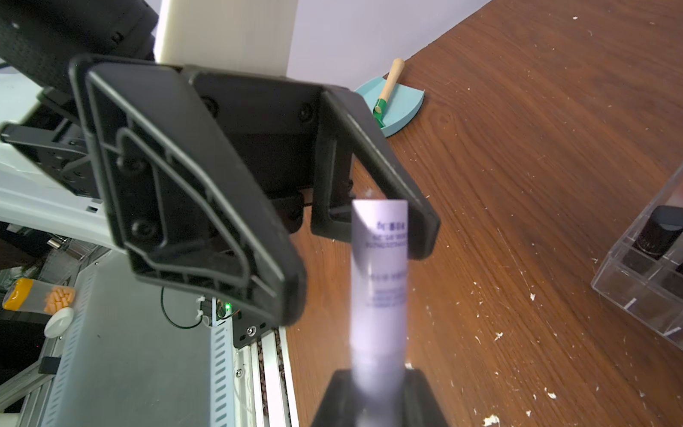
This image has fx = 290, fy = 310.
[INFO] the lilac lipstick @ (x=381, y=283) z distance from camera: 8.8 centimeters.
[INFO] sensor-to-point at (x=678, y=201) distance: 19.7 centimeters.
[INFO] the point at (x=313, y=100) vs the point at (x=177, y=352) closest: The point at (x=313, y=100).
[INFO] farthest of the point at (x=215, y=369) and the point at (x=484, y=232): The point at (x=215, y=369).
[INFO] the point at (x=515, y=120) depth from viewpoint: 39.1 centimeters.
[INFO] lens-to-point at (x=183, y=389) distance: 42.5 centimeters.
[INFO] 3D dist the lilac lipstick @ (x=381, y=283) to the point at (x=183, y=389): 46.5 centimeters.
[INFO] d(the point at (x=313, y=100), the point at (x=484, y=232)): 28.1 centimeters.
